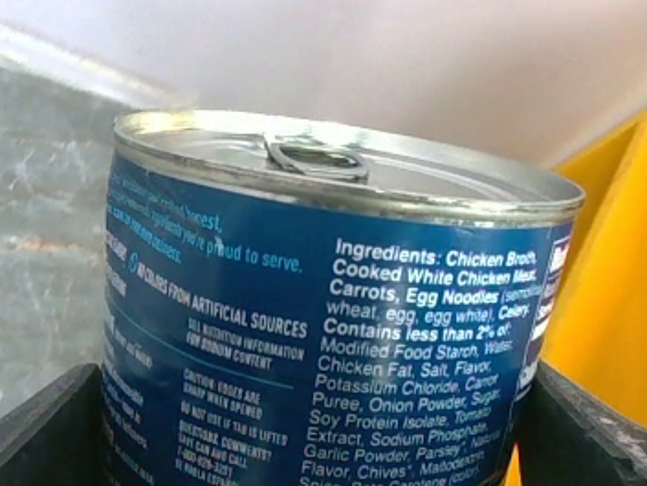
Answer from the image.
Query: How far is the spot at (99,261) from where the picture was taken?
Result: I'd estimate 17.6 in.
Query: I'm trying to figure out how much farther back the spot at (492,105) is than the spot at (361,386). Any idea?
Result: My estimate is 15.1 in.
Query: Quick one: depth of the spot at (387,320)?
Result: Roughly 3.8 in.
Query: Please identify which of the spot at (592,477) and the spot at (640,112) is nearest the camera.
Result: The spot at (592,477), it seems.
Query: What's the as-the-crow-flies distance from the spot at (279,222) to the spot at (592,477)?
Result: Around 2.3 in, point to point.
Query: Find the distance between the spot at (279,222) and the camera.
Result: Maybe 3.7 in.
